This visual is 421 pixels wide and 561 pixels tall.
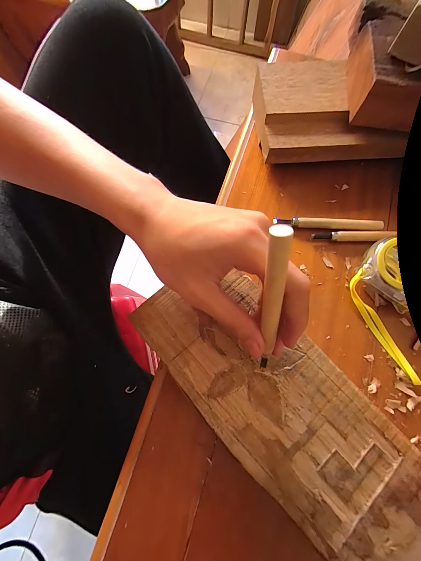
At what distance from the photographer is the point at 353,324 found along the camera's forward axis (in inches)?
10.18

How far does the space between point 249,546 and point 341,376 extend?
0.542 feet

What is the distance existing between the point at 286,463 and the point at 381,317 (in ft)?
0.588

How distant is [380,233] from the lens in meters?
0.279

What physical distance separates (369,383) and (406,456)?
0.206ft

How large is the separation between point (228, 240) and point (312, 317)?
0.171 m

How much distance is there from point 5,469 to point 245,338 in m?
0.327

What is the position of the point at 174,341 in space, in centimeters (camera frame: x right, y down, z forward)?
(-3.3, 5.5, 21.3)

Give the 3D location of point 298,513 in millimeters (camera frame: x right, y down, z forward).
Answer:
(67, 176, 180)

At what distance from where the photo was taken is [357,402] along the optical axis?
202 millimetres

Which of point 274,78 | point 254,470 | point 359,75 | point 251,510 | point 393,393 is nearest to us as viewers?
point 254,470

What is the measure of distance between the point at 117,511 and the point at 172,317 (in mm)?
179

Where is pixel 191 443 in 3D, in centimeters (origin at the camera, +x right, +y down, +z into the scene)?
(-1.8, 15.5, 22.5)

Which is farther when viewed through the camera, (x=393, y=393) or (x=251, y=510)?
(x=393, y=393)

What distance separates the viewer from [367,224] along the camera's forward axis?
0.282 meters

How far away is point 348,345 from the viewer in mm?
253

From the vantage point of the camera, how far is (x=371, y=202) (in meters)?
0.301

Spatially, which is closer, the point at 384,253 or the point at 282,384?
the point at 282,384

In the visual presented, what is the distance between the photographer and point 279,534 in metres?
0.202

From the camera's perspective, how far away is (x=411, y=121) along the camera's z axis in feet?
0.863

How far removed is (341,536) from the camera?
0.177m

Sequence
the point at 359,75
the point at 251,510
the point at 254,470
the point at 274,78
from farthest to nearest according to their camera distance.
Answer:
the point at 274,78 > the point at 359,75 > the point at 251,510 > the point at 254,470
